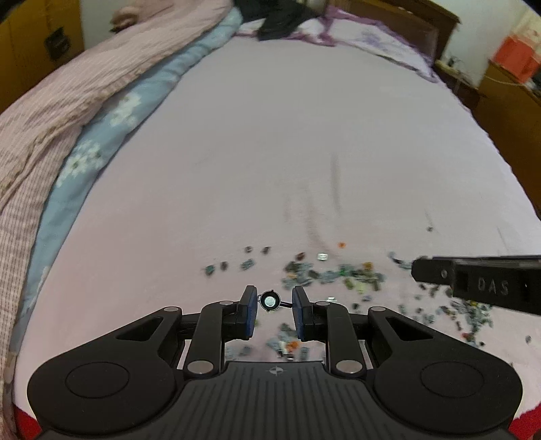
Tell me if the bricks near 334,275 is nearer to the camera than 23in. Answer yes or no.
Yes
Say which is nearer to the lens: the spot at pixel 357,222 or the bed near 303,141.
The spot at pixel 357,222
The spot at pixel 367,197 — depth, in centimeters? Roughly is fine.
~42cm
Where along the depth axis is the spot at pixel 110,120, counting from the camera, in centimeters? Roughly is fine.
~40cm
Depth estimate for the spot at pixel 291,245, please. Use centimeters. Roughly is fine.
~34cm
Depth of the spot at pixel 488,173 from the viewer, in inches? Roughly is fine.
~23in
